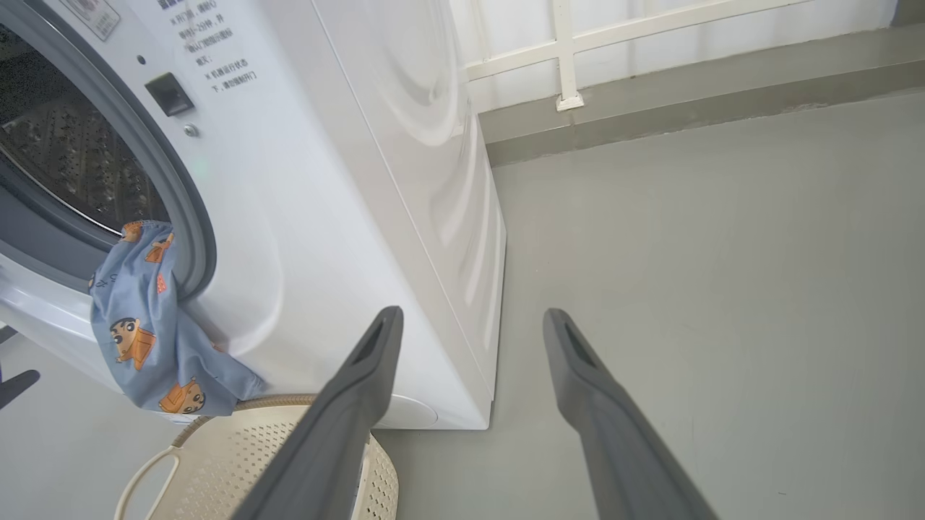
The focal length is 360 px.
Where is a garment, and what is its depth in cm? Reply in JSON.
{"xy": [178, 376], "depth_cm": 35.3}
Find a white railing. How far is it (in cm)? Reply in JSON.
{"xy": [656, 22], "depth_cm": 82.6}
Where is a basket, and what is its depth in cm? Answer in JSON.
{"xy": [222, 456], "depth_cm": 45.8}
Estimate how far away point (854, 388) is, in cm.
36.6
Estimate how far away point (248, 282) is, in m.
0.318
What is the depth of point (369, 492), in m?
0.338
